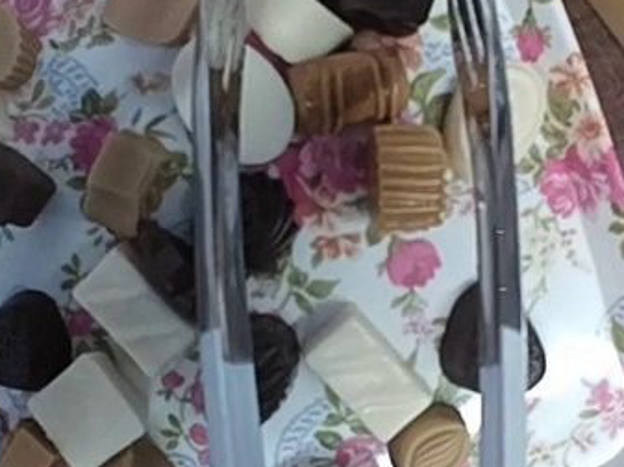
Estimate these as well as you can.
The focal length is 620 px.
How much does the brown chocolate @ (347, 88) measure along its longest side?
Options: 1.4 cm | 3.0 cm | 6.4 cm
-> 3.0 cm
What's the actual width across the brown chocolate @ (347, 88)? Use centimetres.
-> 1.8 cm
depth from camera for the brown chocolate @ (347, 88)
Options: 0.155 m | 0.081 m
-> 0.155 m
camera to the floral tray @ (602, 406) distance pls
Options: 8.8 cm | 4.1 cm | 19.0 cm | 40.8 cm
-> 19.0 cm
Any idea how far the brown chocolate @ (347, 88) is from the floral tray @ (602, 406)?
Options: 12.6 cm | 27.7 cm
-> 12.6 cm
